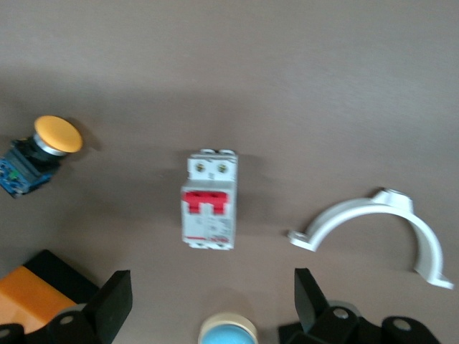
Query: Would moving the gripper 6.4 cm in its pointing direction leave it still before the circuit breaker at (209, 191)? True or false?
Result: false
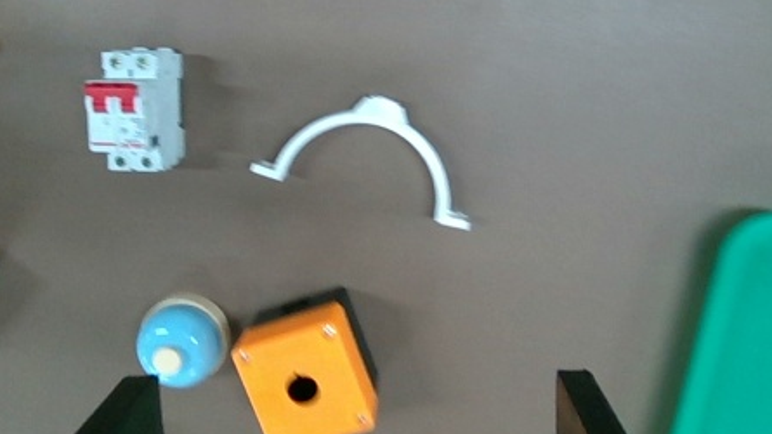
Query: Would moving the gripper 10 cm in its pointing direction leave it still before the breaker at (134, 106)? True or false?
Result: true
